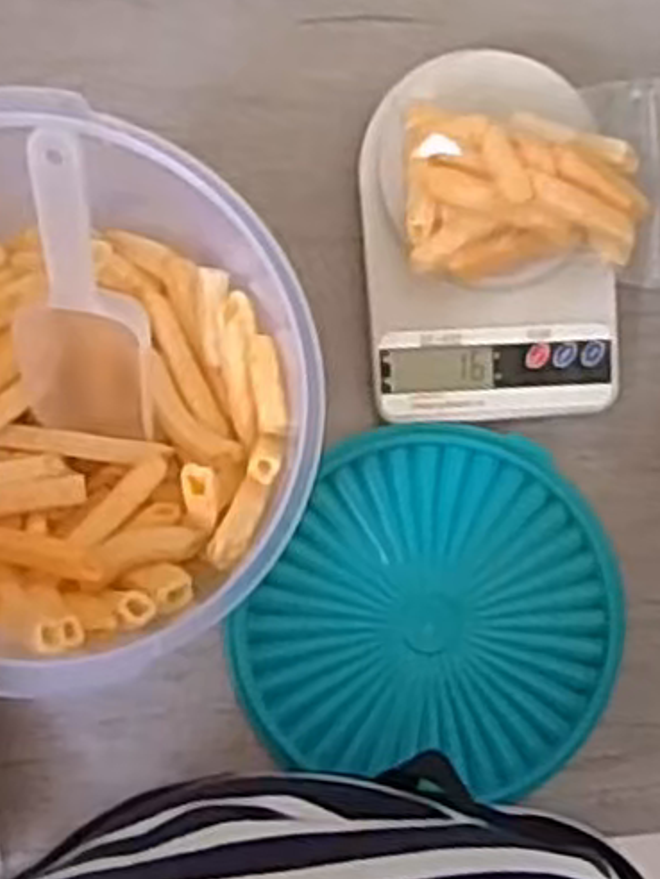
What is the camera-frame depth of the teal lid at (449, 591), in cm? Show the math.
Edge pixels: (225, 621), (625, 618)
Physical size across the line of sight ≈ 21.3 cm
Size in pixels = √((625 − 225)² + (621 − 618)²) = 400 px
Focal length ≈ 1230 px
Depth = focal length × physical size ÷ size in pixels = 1230 × 21.3 ÷ 400 = 65.5 cm
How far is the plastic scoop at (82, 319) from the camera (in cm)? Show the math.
Edge pixels: (64, 125), (72, 430)
Physical size across the line of sight ≈ 12.5 cm
Size in pixels = √((72 − 64)² + (430 − 125)²) = 305 px
Depth = focal length × physical size ÷ size in pixels = 1230 × 12.5 ÷ 305 = 50.4 cm
